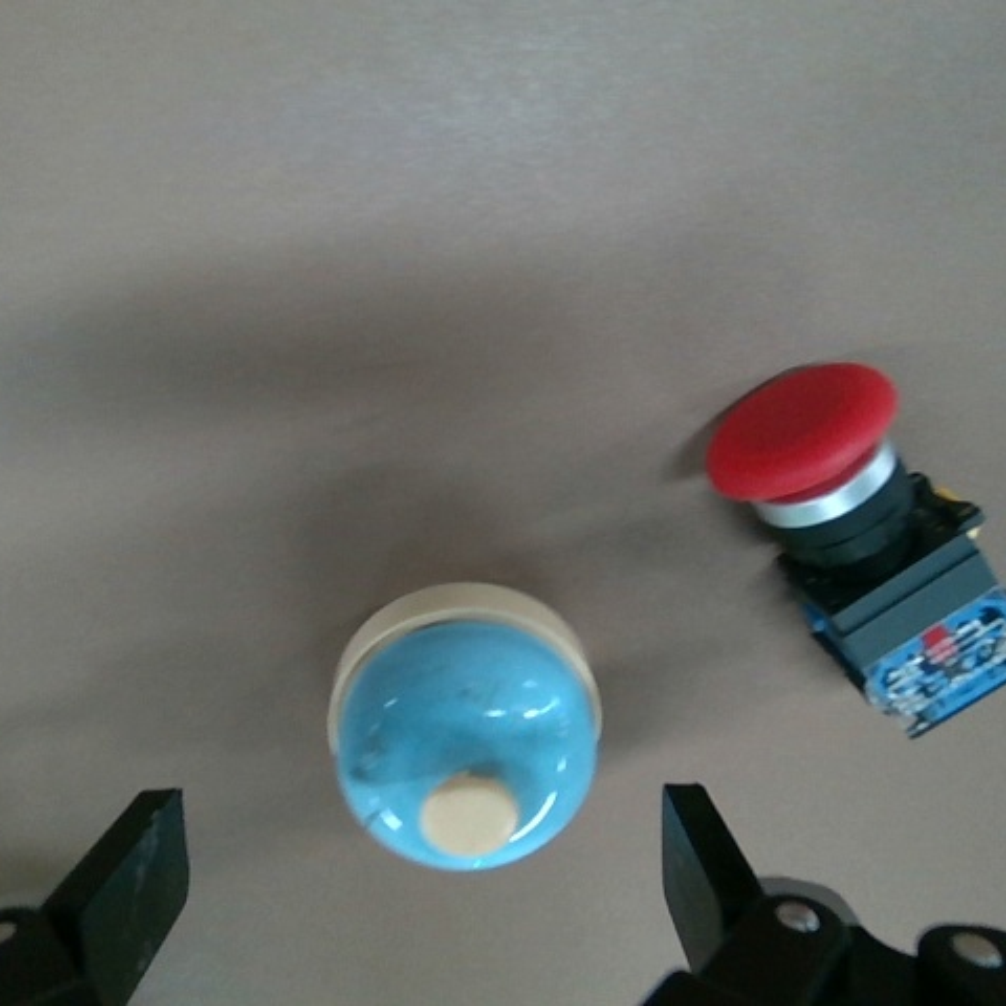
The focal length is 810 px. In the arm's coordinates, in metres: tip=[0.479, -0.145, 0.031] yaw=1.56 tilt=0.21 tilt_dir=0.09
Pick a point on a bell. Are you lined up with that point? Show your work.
Bell: at (464, 722)
Where the gripper would land: (422, 801)
Offset right in the picture ≈ 0.009 m
Offset up in the picture ≈ 0.015 m
Picture right, in the arm's axes = (cos(yaw), sin(yaw)) = (cos(1.56), sin(1.56)) = (0.011, 1.000)
Picture up, in the arm's axes = (-sin(yaw), cos(yaw)) = (-1.000, 0.011)
Move = offset right · picture right + offset up · picture up = 0.009 · (0.011, 1.000) + 0.015 · (-1.000, 0.011) = (-0.015, 0.009) m
Target = tip + move = (0.479, -0.145) + (-0.015, 0.009) = (0.464, -0.136) m
Length of the move = √((-0.015)² + 0.009²) = 0.017 m
Lined up (within 0.02 m)? 0.017 < 0.02, so yes
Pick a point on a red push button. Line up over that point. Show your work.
Red push button: at (849, 533)
Where the gripper would land: (422, 801)
Offset right in the picture ≈ 0.082 m
Offset up in the picture ≈ 0.055 m
Picture right, in the arm's axes = (cos(yaw), sin(yaw)) = (cos(1.56), sin(1.56)) = (0.011, 1.000)
Picture up, in the arm's axes = (-sin(yaw), cos(yaw)) = (-1.000, 0.011)
Move = offset right · picture right + offset up · picture up = 0.082 · (0.011, 1.000) + 0.055 · (-1.000, 0.011) = (-0.054, 0.083) m
Target = tip + move = (0.479, -0.145) + (-0.054, 0.083) = (0.425, -0.062) m
Length of the move = √((-0.054)² + 0.083²) = 0.099 m
Lined up before the move (within 0.02 m)? 0.099 ≥ 0.02, so no
